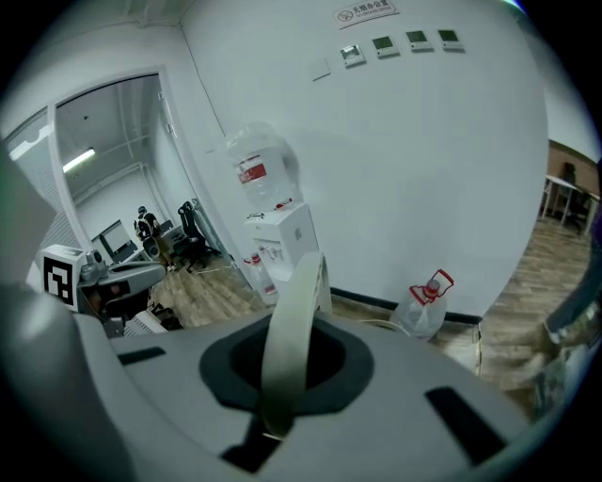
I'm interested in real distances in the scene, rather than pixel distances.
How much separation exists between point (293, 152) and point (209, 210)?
0.79 meters

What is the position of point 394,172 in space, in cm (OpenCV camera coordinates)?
(38.3, -26.6, 46.8)

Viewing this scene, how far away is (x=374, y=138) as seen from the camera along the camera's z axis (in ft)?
1.44

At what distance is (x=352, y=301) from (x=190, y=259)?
301.1 centimetres

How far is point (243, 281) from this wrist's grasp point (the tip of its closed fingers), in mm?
1620

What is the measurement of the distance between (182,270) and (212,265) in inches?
36.43

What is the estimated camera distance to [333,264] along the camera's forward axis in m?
0.96

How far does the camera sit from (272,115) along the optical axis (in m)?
0.58

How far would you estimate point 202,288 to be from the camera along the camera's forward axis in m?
1.73

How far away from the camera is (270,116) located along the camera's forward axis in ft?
1.95

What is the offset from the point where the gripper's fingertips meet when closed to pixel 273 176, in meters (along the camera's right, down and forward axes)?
(-0.105, -0.344, 0.508)

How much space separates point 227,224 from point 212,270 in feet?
4.50

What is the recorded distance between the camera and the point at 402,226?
562mm

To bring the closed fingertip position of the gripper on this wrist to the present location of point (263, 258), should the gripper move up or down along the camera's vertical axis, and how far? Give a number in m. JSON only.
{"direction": "down", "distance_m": 0.067}

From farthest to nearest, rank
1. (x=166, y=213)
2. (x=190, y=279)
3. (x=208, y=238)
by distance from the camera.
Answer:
(x=166, y=213)
(x=208, y=238)
(x=190, y=279)

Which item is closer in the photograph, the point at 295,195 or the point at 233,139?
the point at 233,139

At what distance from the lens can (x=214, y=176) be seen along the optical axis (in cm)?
95.4

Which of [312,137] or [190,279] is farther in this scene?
[190,279]

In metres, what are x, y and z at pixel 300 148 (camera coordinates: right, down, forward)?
(0.014, -0.451, 0.629)

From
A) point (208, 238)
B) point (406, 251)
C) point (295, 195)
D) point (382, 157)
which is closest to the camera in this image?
point (382, 157)

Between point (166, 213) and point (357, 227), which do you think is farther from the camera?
point (166, 213)

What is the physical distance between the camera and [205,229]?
223.9 cm

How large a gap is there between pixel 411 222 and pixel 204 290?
223.9cm

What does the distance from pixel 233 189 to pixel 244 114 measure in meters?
0.55

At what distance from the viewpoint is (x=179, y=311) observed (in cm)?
142.5

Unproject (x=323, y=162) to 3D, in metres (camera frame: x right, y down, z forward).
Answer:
(0.119, -0.364, 0.614)

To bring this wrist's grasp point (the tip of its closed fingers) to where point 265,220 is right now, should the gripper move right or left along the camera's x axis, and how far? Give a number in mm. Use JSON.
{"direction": "left", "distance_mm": 150}
